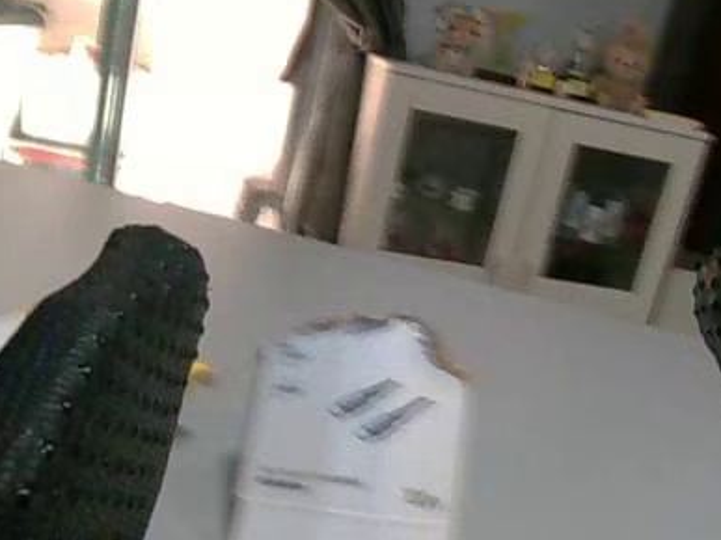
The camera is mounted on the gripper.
the depth at the spot at x=295, y=395?
32.6 cm
Which one is less deep in the scene, the spot at x=328, y=401 or the spot at x=58, y=535?
the spot at x=58, y=535
What's the depth to the spot at x=433, y=488?
32.5 cm
depth from camera for the spot at x=336, y=58
147.3 cm
Tell me which of the spot at x=449, y=414 and the spot at x=118, y=123 sits nearer to the lens.
the spot at x=449, y=414
What distance is there between the spot at x=433, y=488 and the spot at x=58, y=535?
27.4 cm
